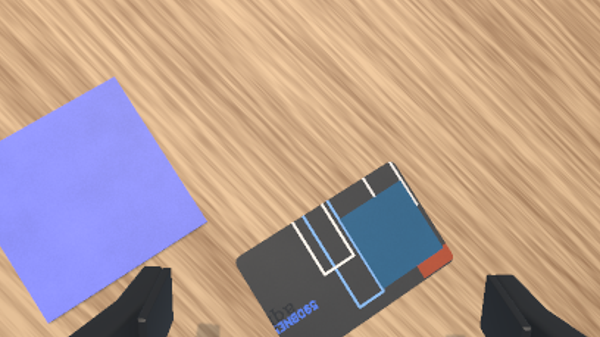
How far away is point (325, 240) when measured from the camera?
9.91 inches

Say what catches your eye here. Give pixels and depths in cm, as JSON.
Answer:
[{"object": "card", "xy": [343, 262], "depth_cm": 25.1}, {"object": "tile", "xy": [80, 197], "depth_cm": 23.9}]

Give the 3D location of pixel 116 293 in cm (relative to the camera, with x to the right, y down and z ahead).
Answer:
(-7.7, 5.3, 23.8)

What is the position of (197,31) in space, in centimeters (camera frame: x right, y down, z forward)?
(-4.7, -6.3, 25.8)

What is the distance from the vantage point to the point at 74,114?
0.798 feet

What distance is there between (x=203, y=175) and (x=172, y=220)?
0.023 meters

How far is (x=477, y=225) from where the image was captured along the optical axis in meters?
0.263

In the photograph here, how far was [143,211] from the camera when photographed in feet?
0.793

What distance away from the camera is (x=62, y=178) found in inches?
9.41

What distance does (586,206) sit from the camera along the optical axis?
0.891 ft

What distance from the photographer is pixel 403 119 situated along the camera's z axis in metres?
0.265

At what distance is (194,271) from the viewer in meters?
0.243
